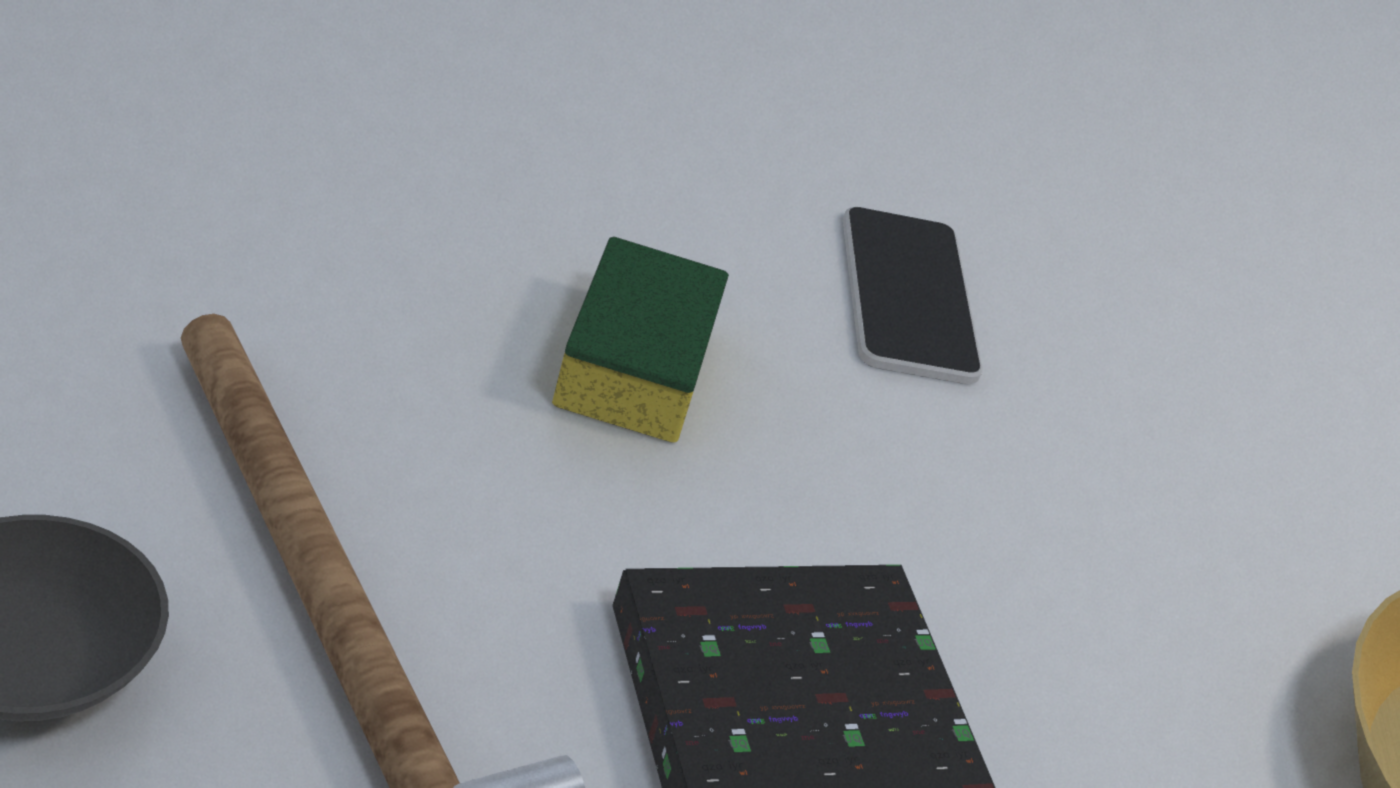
the sponge near (640, 339) depth: 37.2 inches
deeper of the point at (1367, 704) and the phone near (910, 296): The phone near (910, 296)
depth to the point at (1246, 516): 40.1 inches
the point at (1077, 22) depth value: 55.6 inches
the point at (790, 215) depth estimate: 44.5 inches
point-to-point distance the sponge near (640, 339)–the phone near (910, 296): 8.1 inches
